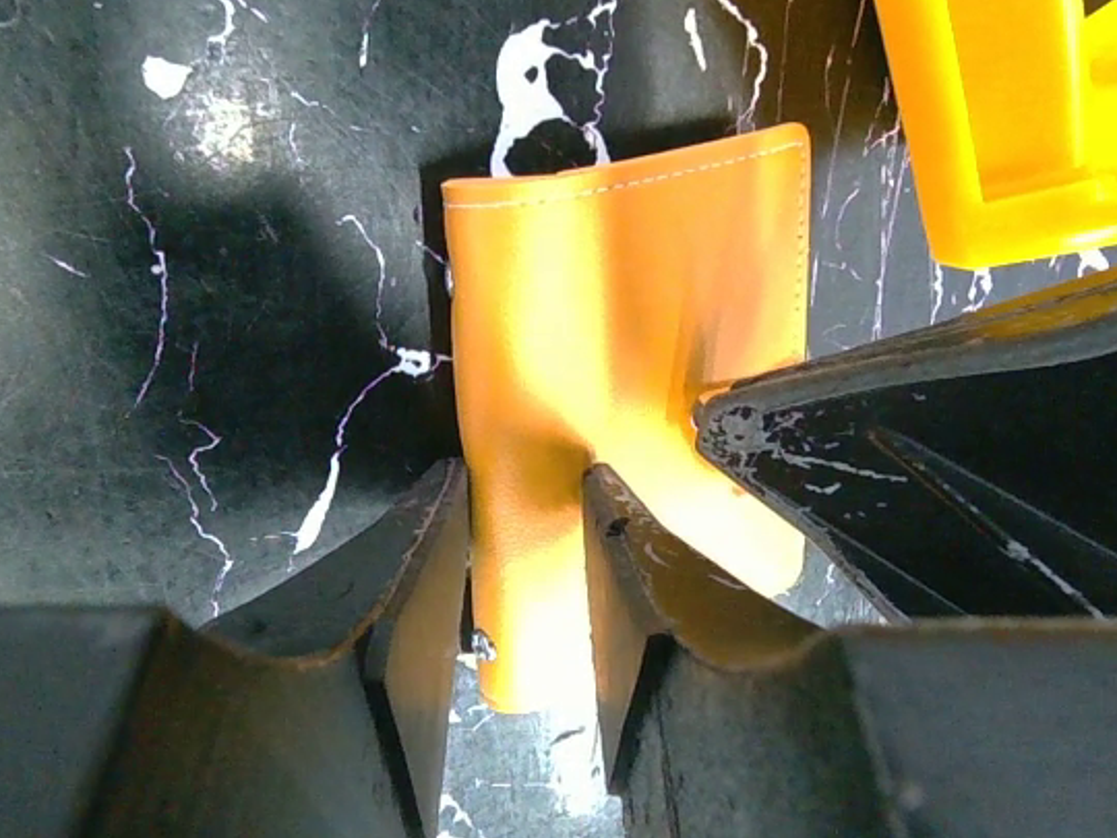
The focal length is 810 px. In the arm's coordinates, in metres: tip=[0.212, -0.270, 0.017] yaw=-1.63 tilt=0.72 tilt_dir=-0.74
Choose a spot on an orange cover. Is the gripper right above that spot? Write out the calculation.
Orange cover: at (627, 286)
Where the gripper would land: (522, 482)
Error right in the picture ≈ 0.018 m
Error up in the picture ≈ 0.036 m
Picture right, in the arm's axes = (cos(yaw), sin(yaw)) = (cos(-1.63), sin(-1.63)) = (-0.059, -0.998)
Picture up, in the arm's axes = (-sin(yaw), cos(yaw)) = (0.998, -0.059)
Move = error right × picture right + error up × picture up = 0.018 × (-0.059, -0.998) + 0.036 × (0.998, -0.059) = (0.035, -0.020) m
Target = tip + move = (0.212, -0.270) + (0.035, -0.020) = (0.247, -0.290) m
Distance to move = √(0.035² + (-0.020)²) = 0.040 m
Lined up (within 0.02 m)? 0.040 ≥ 0.02, so no
